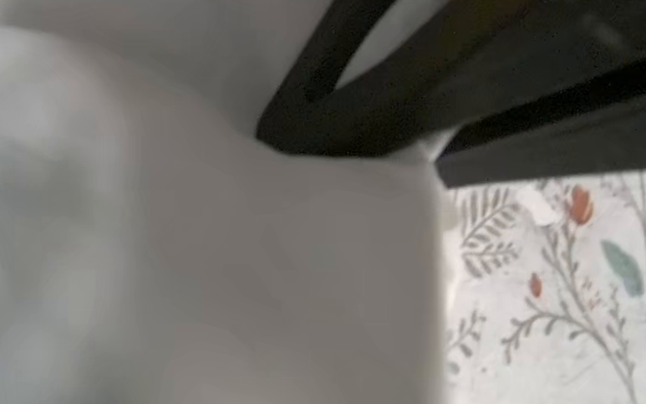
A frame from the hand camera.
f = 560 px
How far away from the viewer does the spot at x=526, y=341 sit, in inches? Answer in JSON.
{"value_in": 6.7}
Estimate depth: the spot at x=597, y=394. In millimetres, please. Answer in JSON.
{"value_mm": 181}
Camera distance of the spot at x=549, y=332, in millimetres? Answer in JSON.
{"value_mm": 175}
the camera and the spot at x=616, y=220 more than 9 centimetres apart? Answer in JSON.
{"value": true}
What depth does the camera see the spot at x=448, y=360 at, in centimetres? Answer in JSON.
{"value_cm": 15.3}
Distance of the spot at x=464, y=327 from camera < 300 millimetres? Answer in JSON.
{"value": true}
